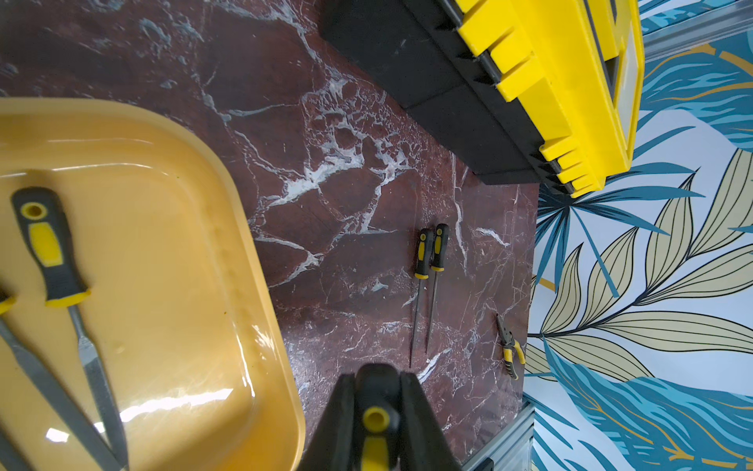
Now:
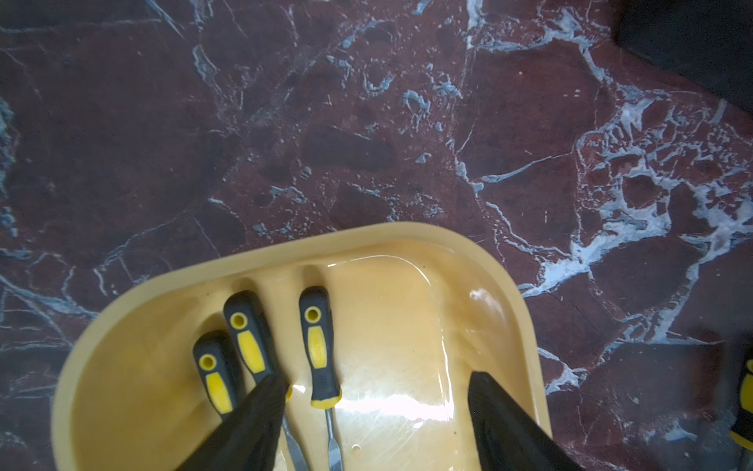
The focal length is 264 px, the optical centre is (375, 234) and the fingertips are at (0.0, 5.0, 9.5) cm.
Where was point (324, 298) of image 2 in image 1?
[51, 196]
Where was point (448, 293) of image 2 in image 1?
[202, 197]
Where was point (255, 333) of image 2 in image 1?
out of view
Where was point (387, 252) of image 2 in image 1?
[133, 160]
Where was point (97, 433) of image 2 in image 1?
out of view
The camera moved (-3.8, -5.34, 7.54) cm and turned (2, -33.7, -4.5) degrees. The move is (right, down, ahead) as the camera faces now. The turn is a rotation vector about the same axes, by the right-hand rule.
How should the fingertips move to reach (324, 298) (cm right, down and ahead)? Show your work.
Same point in image 1: (51, 196)
Lens distortion: small
Corrected for the turn = (51, 196) rotated by (-2, 33.7, 4.5) degrees = (296, 205)
Parallax in y = 205 − 298 = -93 px
Pixels from centre = 205 − 234 = -29 px
Depth = (focal length × move down − pixels from centre × move ahead) ÷ parallax = (264 × (-5.34) − (-29) × 7.54) ÷ (-93) = (-1409.76 − (-218.66)) ÷ (-93) = -1191.1 ÷ (-93) = 12.8 cm
Right of the camera ≈ -2.5 cm
Down from the camera ≈ 2.9 cm
From the fingertips = (right, down, depth) − fingertips = (-2.5, 2.9, 12.8) − (0.0, 5.0, 9.5) = (-2.5, -2.1, 3.3) cm
Between the fingers? no
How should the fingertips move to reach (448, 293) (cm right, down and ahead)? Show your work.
Same point in image 1: (202, 197)
Lens distortion: small, but non-square pixels can throw off triangulation
Depth by eye ≈ 14.8 cm
Right of the camera ≈ 4.0 cm
Down from the camera ≈ 3.1 cm
From the fingertips = (right, down, depth) − fingertips = (4.0, 3.1, 14.8) − (0.0, 5.0, 9.5) = (4.0, -1.9, 5.3) cm
Between the fingers? no
